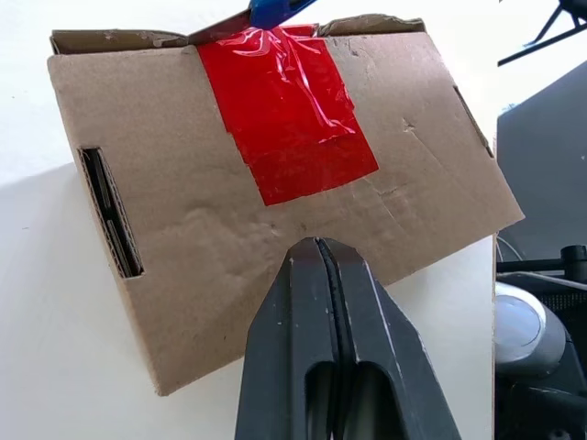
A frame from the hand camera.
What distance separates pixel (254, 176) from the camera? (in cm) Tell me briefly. About 10.7 cm.
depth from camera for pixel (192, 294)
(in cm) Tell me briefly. Estimated at 9.1 cm.
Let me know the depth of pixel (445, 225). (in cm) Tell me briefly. Roughly 12.8 cm.
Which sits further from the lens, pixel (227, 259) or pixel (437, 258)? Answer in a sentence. Pixel (437, 258) is the more distant one.
